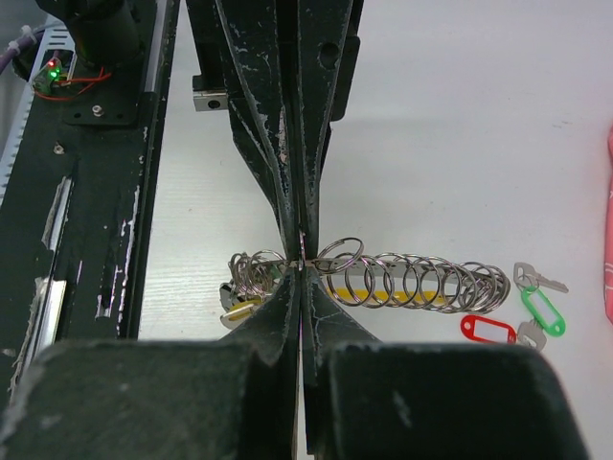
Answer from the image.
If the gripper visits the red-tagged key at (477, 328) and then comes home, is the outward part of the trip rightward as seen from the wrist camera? yes
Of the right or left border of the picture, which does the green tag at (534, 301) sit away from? left
